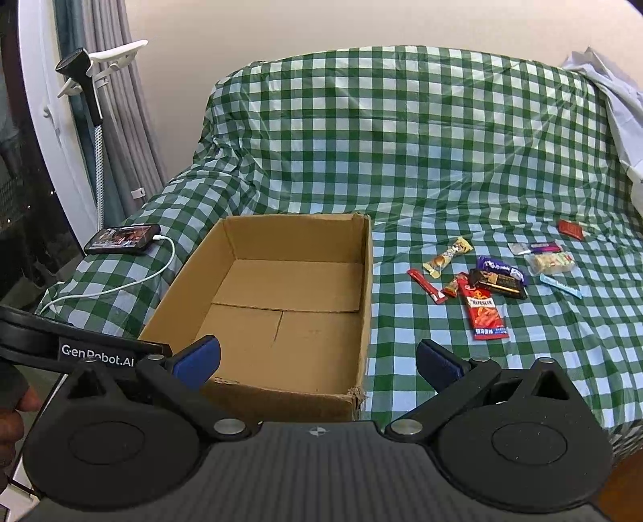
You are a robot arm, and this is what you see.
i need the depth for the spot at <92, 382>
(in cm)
6.9cm
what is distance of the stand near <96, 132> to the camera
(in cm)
61.7cm
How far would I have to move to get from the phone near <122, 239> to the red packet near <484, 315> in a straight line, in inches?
24.7in
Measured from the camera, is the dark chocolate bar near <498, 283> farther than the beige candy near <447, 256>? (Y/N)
N
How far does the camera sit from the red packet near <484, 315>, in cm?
43.6cm
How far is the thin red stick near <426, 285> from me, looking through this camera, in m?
0.519m
